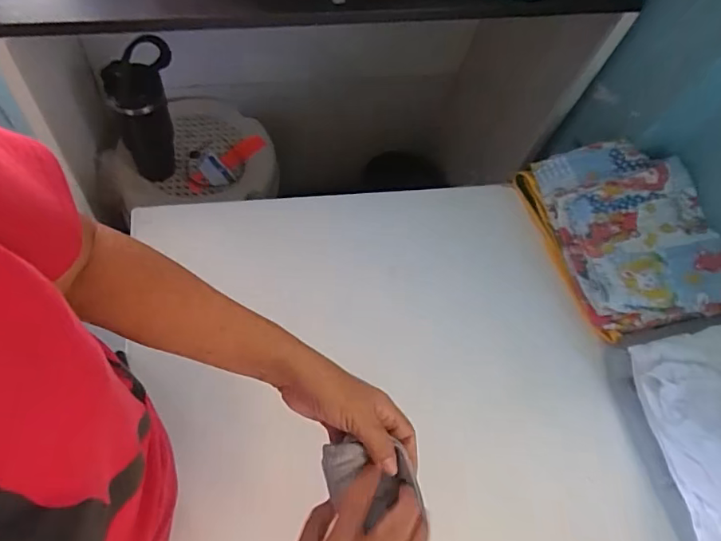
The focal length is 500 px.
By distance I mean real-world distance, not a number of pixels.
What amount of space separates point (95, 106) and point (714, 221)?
1.058 metres

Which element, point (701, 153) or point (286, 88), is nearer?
point (701, 153)

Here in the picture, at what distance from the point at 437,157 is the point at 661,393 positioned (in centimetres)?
69.5

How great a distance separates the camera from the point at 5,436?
0.702 feet

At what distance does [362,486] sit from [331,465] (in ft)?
0.092

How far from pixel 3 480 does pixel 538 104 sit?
101.8cm

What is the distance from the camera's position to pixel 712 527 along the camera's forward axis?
0.573 metres

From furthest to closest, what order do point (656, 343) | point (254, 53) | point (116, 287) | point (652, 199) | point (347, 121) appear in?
point (347, 121) → point (254, 53) → point (652, 199) → point (656, 343) → point (116, 287)

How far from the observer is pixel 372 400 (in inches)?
15.91

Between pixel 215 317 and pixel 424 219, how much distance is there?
44.9 centimetres

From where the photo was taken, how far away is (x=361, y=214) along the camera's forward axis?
0.753m

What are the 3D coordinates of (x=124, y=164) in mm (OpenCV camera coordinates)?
(-445, -198, 898)

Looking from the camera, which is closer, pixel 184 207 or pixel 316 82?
pixel 184 207

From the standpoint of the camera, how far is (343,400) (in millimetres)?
388

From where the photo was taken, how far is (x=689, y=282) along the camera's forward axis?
2.280 feet

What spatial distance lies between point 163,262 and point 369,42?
30.09 inches

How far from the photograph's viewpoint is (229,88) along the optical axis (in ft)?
3.417

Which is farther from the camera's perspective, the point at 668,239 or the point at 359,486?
the point at 668,239

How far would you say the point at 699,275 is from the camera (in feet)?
2.284

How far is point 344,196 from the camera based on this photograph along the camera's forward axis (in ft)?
2.435

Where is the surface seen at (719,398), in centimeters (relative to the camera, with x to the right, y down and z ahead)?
(41.4, 15.0, 64.0)

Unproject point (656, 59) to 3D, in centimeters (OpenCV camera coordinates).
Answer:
(39.0, -28.3, 72.5)

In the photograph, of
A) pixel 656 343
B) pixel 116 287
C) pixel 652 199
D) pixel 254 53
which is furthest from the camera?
pixel 254 53
